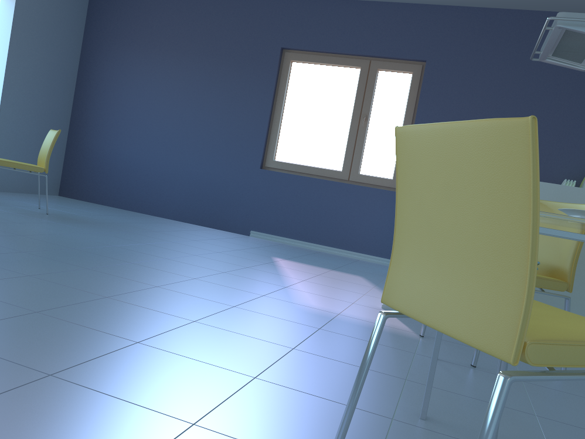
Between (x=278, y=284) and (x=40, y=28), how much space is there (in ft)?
14.3

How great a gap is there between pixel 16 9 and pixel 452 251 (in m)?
5.67

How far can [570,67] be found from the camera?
3083 mm

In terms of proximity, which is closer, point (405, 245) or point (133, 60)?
point (405, 245)

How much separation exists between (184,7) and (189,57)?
1.82 feet

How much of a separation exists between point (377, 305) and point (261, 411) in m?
1.70

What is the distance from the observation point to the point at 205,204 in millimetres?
5596

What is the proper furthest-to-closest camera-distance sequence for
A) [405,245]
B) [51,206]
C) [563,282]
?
[51,206]
[563,282]
[405,245]

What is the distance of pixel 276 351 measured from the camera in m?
1.72

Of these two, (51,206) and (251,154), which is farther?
(251,154)

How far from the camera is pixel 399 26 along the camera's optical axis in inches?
196

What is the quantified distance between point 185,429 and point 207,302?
115cm

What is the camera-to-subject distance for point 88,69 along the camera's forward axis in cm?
607

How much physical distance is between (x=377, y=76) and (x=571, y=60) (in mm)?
2253

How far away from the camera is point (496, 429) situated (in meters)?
0.78

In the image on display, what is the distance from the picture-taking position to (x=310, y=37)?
5246 mm

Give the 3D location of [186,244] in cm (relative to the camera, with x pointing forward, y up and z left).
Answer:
(394, -19, 80)

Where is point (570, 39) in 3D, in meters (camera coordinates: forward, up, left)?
(2.76, 0.96, -1.48)

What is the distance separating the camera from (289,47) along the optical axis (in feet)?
17.4

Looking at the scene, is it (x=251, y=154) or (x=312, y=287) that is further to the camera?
(x=251, y=154)

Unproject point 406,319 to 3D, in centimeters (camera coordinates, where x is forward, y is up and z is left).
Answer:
(263, -51, -58)

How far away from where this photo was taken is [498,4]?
15.2 feet

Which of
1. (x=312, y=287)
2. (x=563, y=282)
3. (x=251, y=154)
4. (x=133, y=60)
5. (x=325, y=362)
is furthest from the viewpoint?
(x=133, y=60)
